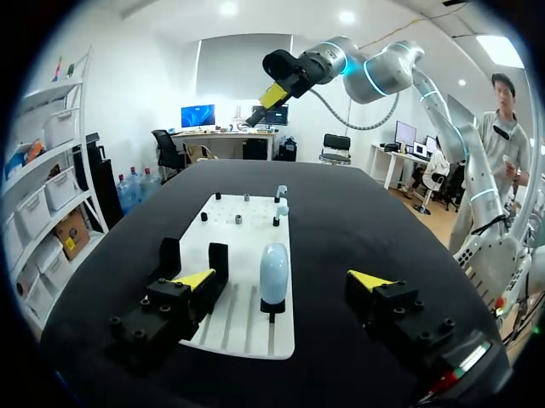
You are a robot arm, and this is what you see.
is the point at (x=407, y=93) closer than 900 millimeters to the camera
No.

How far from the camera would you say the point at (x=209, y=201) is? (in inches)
About 13.6 inches from the camera.

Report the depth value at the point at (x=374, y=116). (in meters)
I'd estimate 2.353 meters.

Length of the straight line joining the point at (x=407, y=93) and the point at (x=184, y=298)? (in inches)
~142.2 inches

